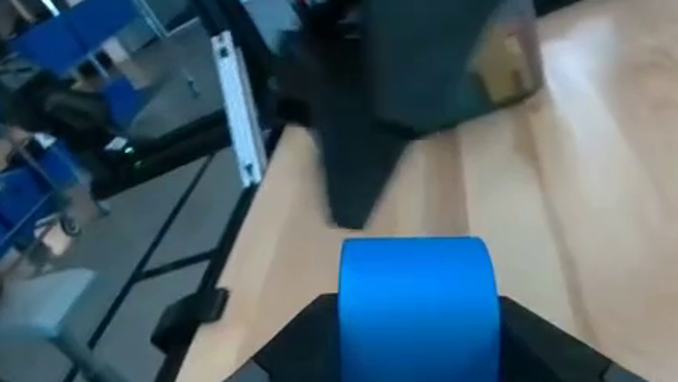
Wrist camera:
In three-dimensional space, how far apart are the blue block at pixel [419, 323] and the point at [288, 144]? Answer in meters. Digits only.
0.431
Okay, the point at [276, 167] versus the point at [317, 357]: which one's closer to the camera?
point at [317, 357]
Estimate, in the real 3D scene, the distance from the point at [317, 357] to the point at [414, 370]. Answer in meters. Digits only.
0.026
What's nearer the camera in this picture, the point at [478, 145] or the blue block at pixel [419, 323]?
blue block at pixel [419, 323]
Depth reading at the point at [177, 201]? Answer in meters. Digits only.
3.027
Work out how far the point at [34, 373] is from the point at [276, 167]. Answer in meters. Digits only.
2.142
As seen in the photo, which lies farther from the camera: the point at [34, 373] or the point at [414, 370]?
point at [34, 373]
